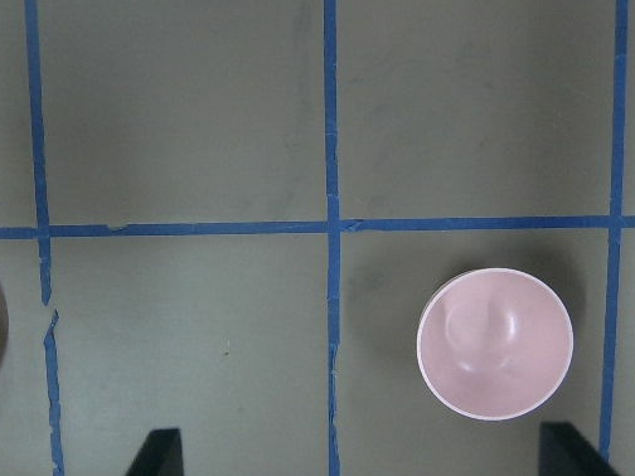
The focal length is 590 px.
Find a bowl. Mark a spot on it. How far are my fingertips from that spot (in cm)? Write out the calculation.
Where the fingertips would meet: at (357, 439), depth ≈ 16.0 cm
Bowl: at (494, 330), depth ≈ 49.5 cm
Ahead = object depth - fingertip depth = 49.5 - 16.0 = 33.5 cm
Right of the fingertips ≈ 14.1 cm
Down from the fingertips ≈ 2.8 cm
Distance = √(ahead² + right² + down²) = √(33.5² + 14.1² + 2.8²) = 36.5 cm
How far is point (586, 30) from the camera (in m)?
0.47
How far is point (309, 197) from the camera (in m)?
0.48
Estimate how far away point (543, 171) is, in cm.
48.2
